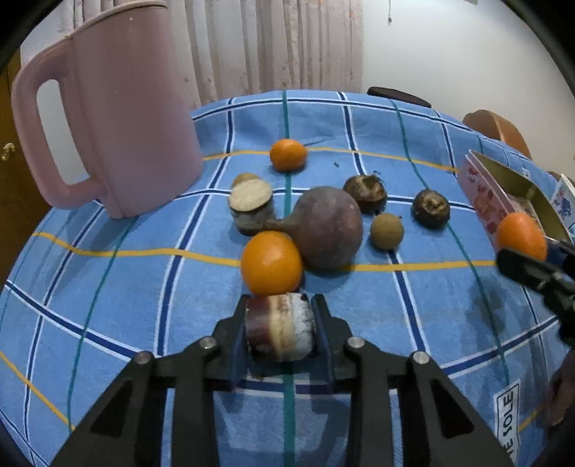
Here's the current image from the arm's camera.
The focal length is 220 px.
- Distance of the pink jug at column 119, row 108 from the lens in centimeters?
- approx. 11.6 cm
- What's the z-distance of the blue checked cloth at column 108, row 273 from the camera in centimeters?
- approx. 14.3 cm
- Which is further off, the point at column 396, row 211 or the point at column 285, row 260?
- the point at column 396, row 211
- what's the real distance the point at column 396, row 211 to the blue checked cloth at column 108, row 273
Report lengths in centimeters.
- approx. 25.9 cm
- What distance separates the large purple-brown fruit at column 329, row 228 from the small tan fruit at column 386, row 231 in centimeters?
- approx. 5.3 cm
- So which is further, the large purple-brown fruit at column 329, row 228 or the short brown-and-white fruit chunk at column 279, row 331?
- the large purple-brown fruit
